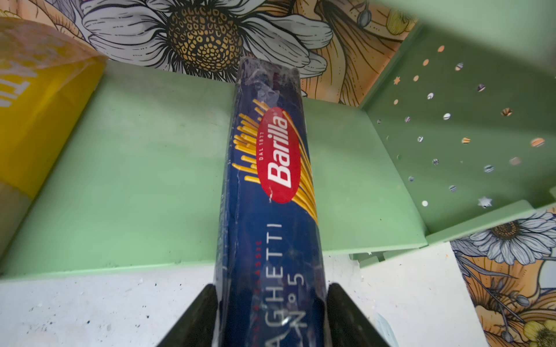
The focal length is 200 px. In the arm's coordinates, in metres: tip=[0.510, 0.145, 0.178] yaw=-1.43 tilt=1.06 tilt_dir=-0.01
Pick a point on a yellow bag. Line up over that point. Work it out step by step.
Yellow bag: pixel (51, 70)
Going straight down, the gripper lands at: (270, 295)
Error right in the picture ≈ -0.162 m
Error up in the picture ≈ 0.137 m
Picture right, in the arm's axes = (cos(yaw), sin(yaw)) = (cos(-1.43), sin(-1.43)) = (0.140, -0.990)
Picture up, in the arm's axes = (-sin(yaw), cos(yaw)) = (0.990, 0.140)
Move = error right × picture right + error up × picture up = -0.162 × (0.140, -0.990) + 0.137 × (0.990, 0.140) = (0.113, 0.180) m
Goal = tip + move = (0.510, 0.145) + (0.113, 0.180) = (0.623, 0.325) m
Length of the move = √(0.113² + 0.180²) = 0.213 m
Lined up before the move (within 0.02 m)? 0.213 ≥ 0.02, so no
